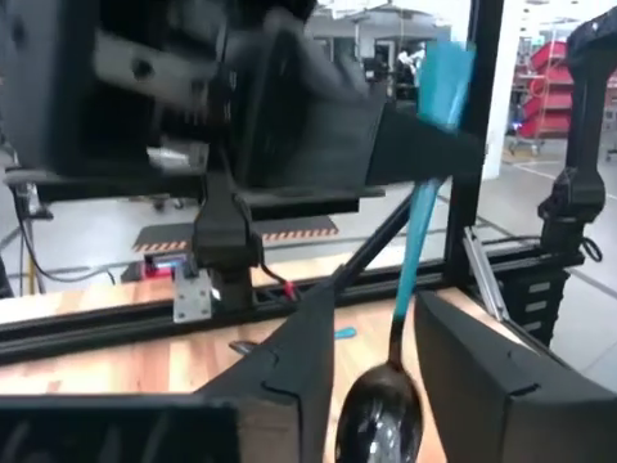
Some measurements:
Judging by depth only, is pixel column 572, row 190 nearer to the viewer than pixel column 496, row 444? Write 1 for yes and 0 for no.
0
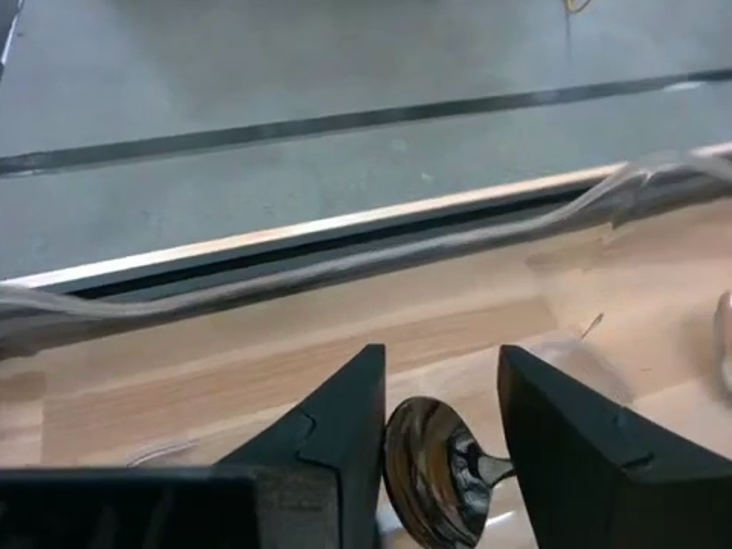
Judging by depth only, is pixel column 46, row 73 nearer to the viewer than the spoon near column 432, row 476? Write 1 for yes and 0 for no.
0
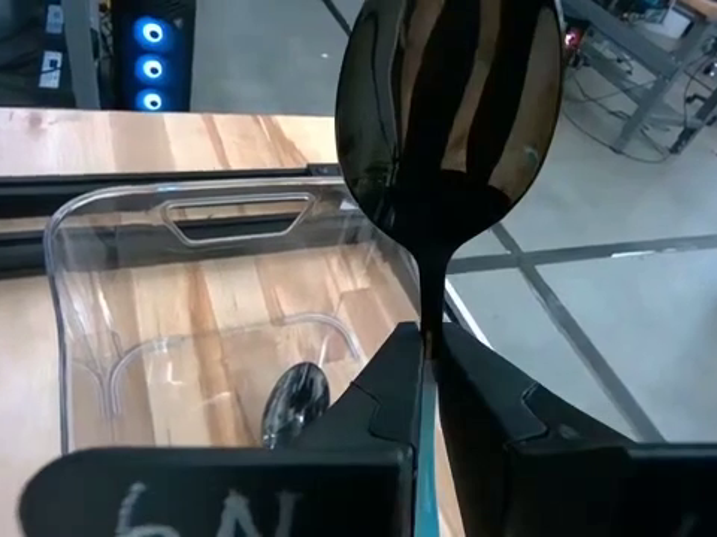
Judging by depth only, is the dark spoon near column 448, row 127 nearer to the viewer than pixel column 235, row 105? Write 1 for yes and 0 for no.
1
